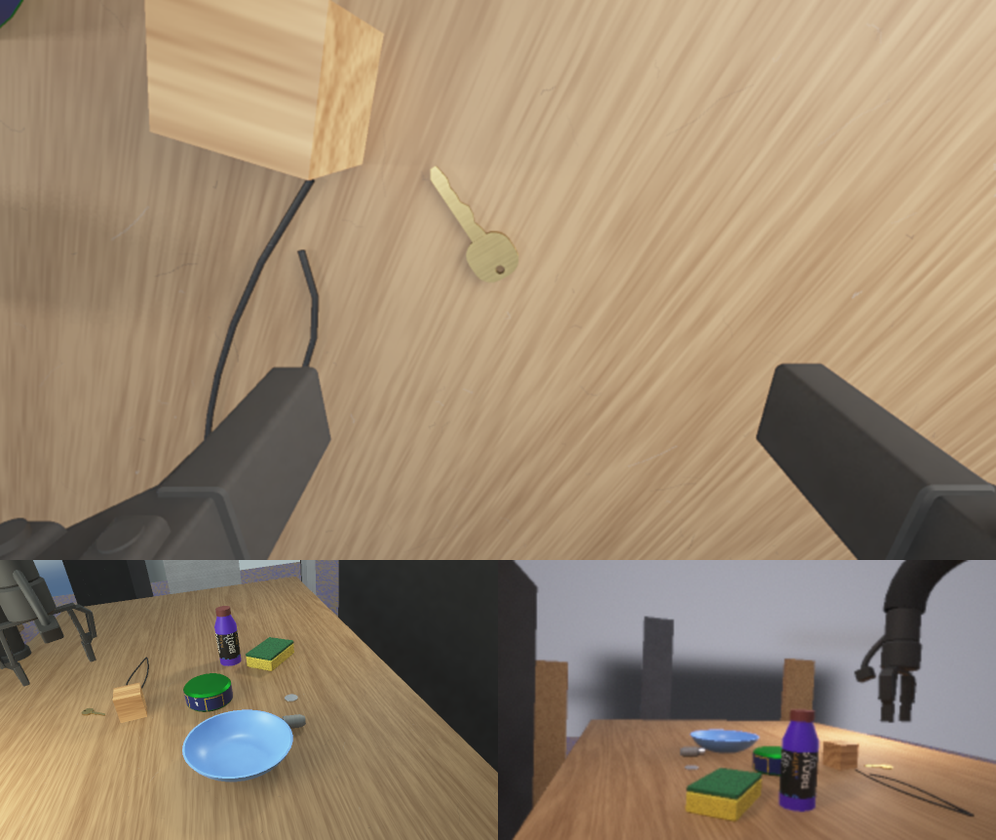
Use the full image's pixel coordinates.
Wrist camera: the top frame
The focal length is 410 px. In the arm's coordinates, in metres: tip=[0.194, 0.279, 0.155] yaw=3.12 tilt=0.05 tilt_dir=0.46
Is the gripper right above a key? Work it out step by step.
Key: at (482, 243)
Spot straight below the gripper: (529, 270)
Error right in the image ~ -0.020 m
Error up in the image ~ 0.014 m
Image right, in the arm's axes = (cos(yaw), sin(yaw)) = (cos(3.12), sin(3.12)) = (-1.000, 0.022)
Image up, in the arm's axes = (-sin(yaw), cos(yaw)) = (-0.022, -1.000)
Move = error right * image right + error up * image up = -0.020 * (-1.000, 0.022) + 0.014 * (-0.022, -1.000) = (0.020, -0.014) m
New position = tip + move = (0.194, 0.279) + (0.020, -0.014) = (0.214, 0.265) m
Length of the move = sqrt(0.020**2 + (-0.014)**2) = 0.024 m
Lined up (within 0.02 m)? 0.024 >= 0.02, so no
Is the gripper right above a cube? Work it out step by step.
Cube: at (262, 79)
Spot straight below the gripper: (529, 270)
Error right in the image ~ -0.075 m
Error up in the image ~ 0.070 m
Image right, in the arm's axes = (cos(yaw), sin(yaw)) = (cos(3.12), sin(3.12)) = (-1.000, 0.022)
Image up, in the arm's axes = (-sin(yaw), cos(yaw)) = (-0.022, -1.000)
Move = error right * image right + error up * image up = -0.075 * (-1.000, 0.022) + 0.070 * (-0.022, -1.000) = (0.073, -0.072) m
New position = tip + move = (0.194, 0.279) + (0.073, -0.072) = (0.267, 0.207) m
Length of the move = sqrt(0.073**2 + (-0.072)**2) = 0.103 m
Lined up (within 0.02 m)? 0.103 >= 0.02, so no
